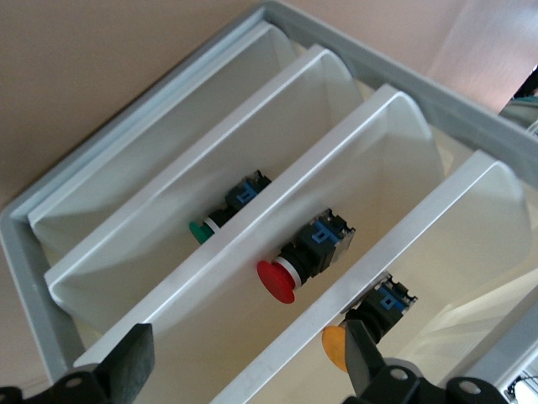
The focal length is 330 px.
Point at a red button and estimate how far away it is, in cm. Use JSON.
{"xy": [277, 281], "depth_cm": 23.8}
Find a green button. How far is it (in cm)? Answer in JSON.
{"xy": [202, 231], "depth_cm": 26.7}
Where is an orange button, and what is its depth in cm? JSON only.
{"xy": [336, 347], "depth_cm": 22.9}
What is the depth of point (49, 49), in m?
0.21
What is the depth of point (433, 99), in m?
0.19
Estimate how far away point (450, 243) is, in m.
0.28
